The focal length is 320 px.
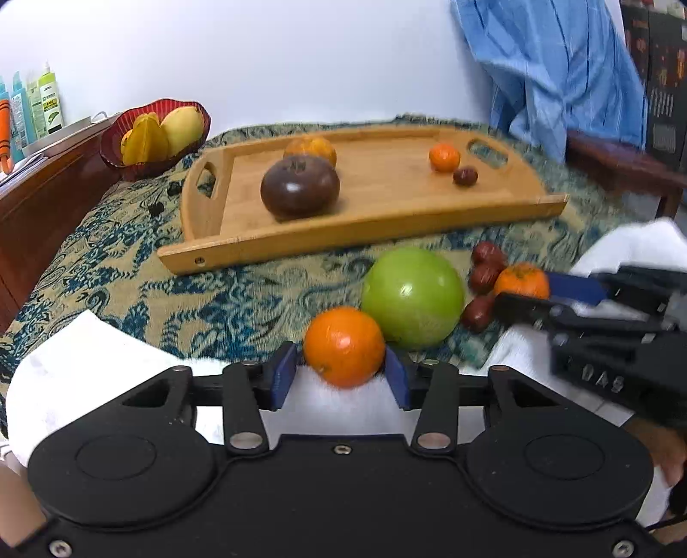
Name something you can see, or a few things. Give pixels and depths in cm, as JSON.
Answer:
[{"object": "blue-and-cream patterned cloth", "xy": [128, 274], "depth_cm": 23.3}]

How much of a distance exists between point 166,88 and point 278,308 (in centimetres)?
70.2

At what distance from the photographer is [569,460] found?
0.143 feet

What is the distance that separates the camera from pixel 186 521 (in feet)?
0.117

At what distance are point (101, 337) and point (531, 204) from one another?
0.371 meters

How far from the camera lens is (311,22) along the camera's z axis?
0.576 meters

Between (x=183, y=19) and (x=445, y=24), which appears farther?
(x=445, y=24)

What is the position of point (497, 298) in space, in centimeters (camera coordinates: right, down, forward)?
(9.5, 1.7, 17.8)

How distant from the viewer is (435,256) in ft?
0.554

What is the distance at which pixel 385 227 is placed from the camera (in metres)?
0.239

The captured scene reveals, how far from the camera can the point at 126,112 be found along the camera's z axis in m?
0.479

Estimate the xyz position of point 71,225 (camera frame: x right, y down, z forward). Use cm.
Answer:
(-44.2, -7.3, 38.1)

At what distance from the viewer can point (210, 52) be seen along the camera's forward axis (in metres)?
0.565

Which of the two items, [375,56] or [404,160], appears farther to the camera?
[375,56]

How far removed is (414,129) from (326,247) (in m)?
0.308

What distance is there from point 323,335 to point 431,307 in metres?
0.056

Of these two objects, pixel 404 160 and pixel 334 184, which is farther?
pixel 404 160

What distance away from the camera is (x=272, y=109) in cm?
68.6
